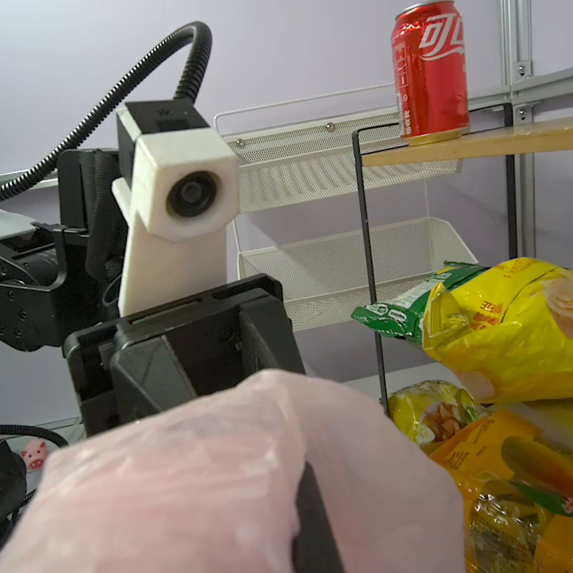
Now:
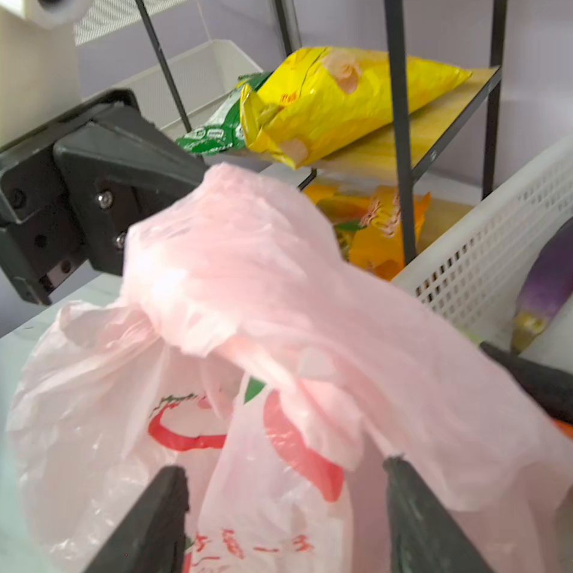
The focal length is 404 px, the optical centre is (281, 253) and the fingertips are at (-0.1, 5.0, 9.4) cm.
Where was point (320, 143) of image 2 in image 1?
[515, 387]
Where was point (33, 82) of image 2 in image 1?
[172, 269]
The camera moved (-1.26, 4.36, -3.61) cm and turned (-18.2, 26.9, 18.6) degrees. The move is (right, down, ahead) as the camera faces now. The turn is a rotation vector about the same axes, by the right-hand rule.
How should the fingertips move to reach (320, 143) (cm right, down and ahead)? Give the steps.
Match in image 1: (515, 387)
Lens distortion: small, but non-square pixels can throw off triangulation
Depth by eye ≈ 32.3 cm
Right of the camera ≈ 3.1 cm
Down from the camera ≈ -8.2 cm
From the fingertips = (right, down, depth) − fingertips = (3.1, -8.2, 32.3) − (-0.1, 5.0, 9.4) = (3.2, -13.2, 22.9) cm
Would the fingertips close on that exact spot? no
